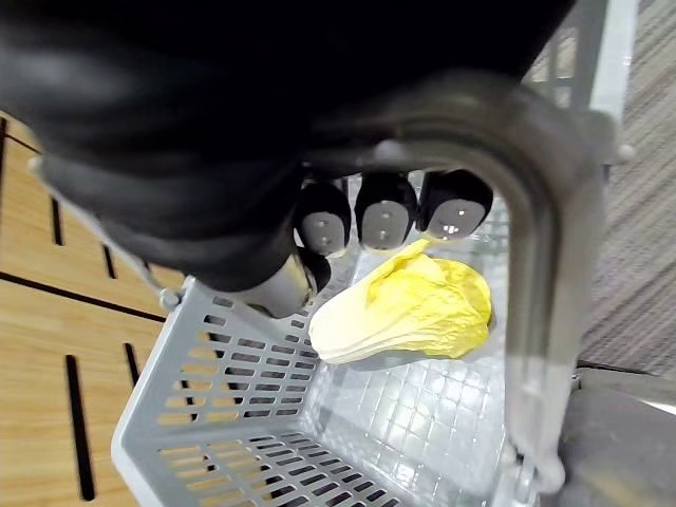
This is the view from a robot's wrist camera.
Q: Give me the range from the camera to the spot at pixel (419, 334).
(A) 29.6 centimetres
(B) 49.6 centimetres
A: A
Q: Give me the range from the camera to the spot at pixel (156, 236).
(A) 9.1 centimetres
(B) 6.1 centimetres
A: B
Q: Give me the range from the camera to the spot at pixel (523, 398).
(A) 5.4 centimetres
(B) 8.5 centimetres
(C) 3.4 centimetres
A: B
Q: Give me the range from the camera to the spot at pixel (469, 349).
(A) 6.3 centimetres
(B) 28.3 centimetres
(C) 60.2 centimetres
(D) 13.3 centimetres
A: B
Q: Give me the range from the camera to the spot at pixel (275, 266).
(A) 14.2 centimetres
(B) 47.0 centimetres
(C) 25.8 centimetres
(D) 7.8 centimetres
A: D
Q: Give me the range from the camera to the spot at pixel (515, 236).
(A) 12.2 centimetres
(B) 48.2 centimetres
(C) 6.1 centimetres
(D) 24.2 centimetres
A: C
